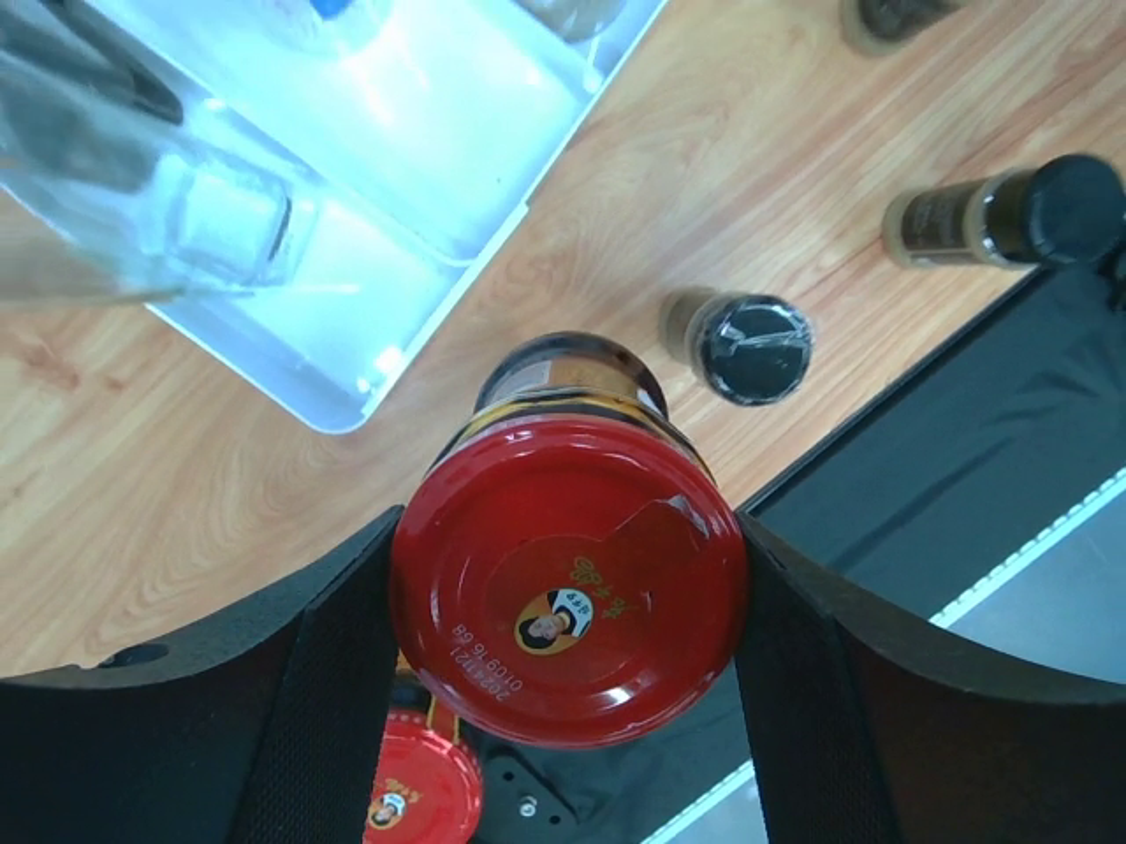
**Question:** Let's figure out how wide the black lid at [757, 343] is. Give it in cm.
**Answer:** 4.0 centimetres

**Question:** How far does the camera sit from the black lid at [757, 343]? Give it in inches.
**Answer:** 9.7 inches

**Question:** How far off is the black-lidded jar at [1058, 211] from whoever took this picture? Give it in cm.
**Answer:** 24.6 centimetres

